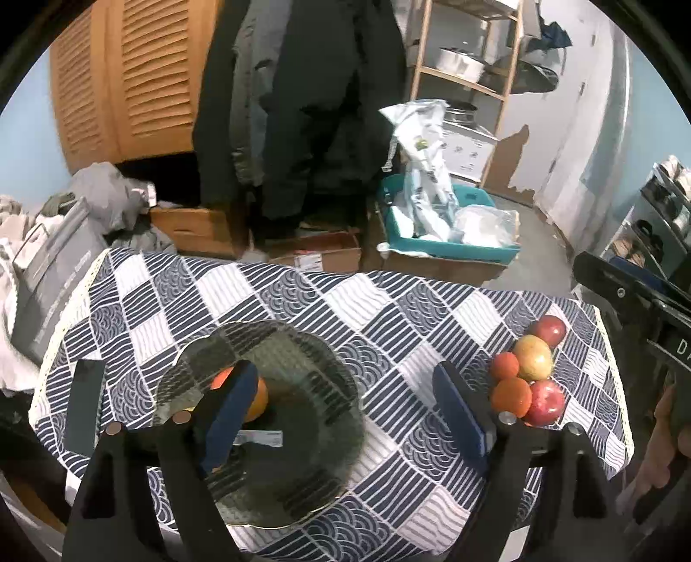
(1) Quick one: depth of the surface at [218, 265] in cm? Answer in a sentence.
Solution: The range from the camera to the surface at [218, 265] is 39.1 cm.
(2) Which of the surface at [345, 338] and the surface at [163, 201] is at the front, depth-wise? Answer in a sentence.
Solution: When the surface at [345, 338] and the surface at [163, 201] are compared by distance to the camera, the closer is the surface at [345, 338].
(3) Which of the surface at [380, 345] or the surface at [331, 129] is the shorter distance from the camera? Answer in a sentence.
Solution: Between the surface at [380, 345] and the surface at [331, 129], the one more in the foreground is the surface at [380, 345].
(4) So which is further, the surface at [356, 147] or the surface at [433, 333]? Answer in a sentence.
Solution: Between the surface at [356, 147] and the surface at [433, 333], the one lying at greater depth is the surface at [356, 147].
